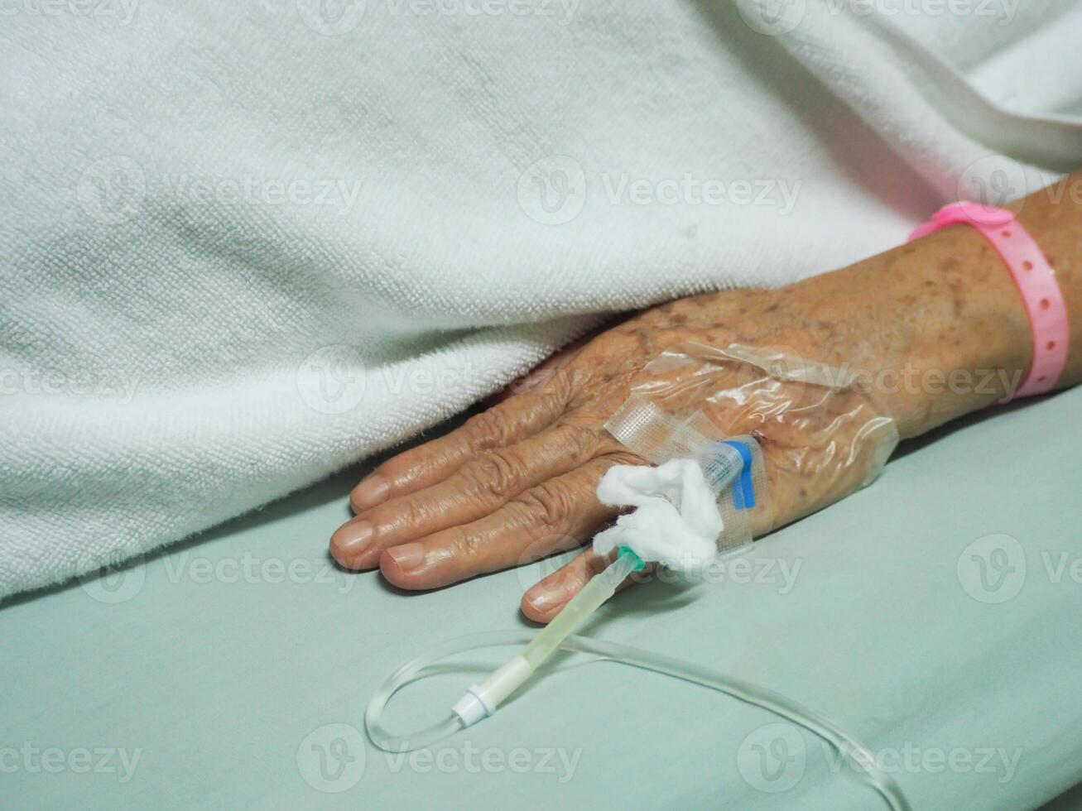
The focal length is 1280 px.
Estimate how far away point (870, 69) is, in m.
0.40
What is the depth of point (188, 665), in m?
0.34
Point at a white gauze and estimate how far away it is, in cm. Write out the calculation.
Pixel: (661, 514)
Opposite edges: (598, 486), (716, 538)
Span in the image = √((716 − 598)² + (538 − 486)²) = 129 px
Actual span ≈ 3.3 cm
Distance from the camera = focal length × actual span ÷ span in the image = 1280 × 3.3 ÷ 129 = 32.7 cm
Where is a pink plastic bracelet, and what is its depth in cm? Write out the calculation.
Pixel: (1026, 280)
Opposite edges: (969, 202), (1063, 371)
Span in the image = √((1063 − 969)² + (371 − 202)²) = 193 px
Actual span ≈ 6.0 cm
Distance from the camera = focal length × actual span ÷ span in the image = 1280 × 6.0 ÷ 193 = 39.8 cm
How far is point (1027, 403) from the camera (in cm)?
41.5
